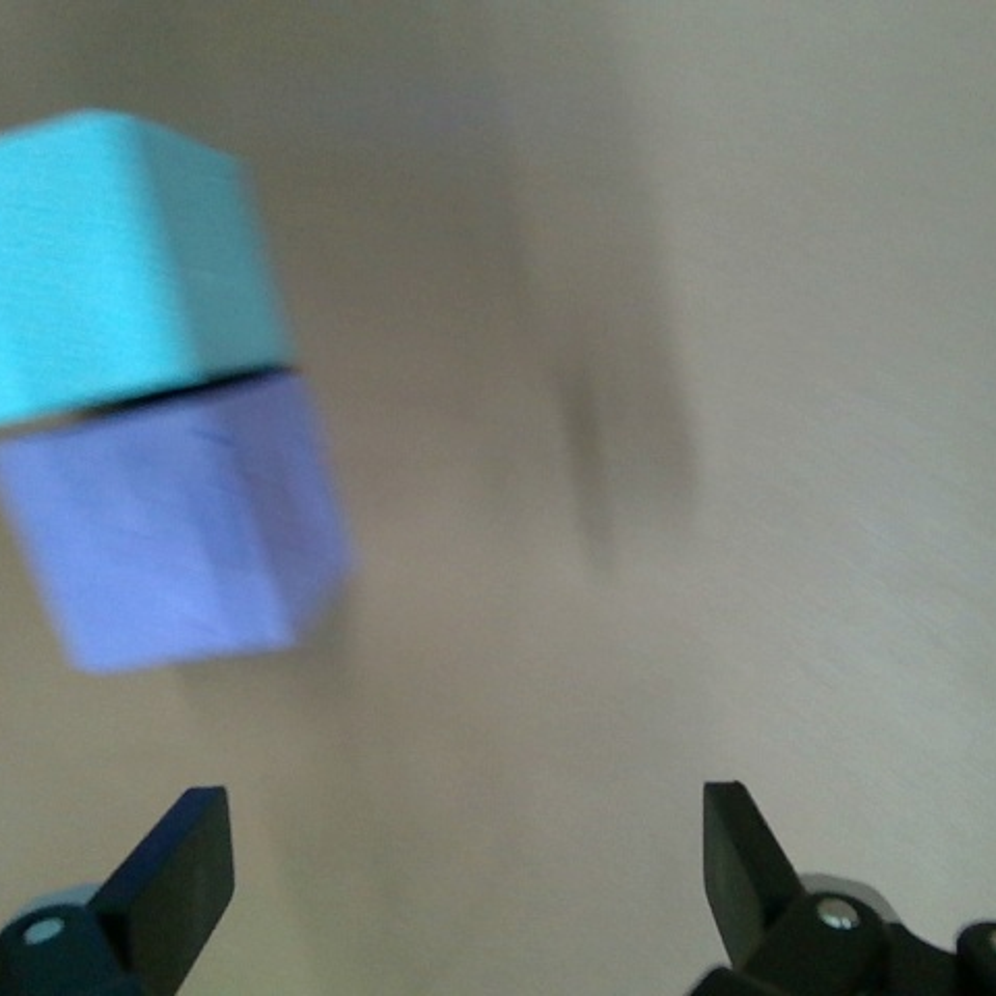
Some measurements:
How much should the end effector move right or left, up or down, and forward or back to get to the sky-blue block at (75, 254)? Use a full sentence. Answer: To bring the fingertips to the sky-blue block at (75, 254), the gripper must move 8.8cm left, 11.2cm up and 2.7cm forward.
